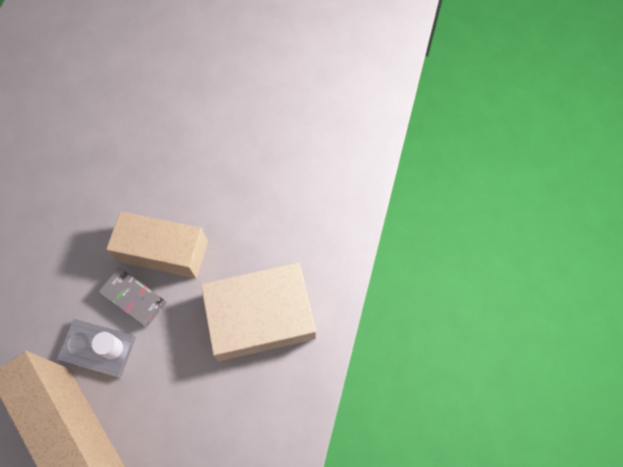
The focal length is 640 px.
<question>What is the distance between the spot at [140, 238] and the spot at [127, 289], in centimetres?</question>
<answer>approx. 7 centimetres</answer>
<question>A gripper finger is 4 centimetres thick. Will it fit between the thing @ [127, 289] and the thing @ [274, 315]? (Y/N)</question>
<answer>Y</answer>
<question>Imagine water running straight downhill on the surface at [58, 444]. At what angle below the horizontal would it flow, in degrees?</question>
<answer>approx. 0 degrees</answer>
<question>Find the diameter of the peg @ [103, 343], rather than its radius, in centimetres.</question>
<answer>approx. 3 centimetres</answer>
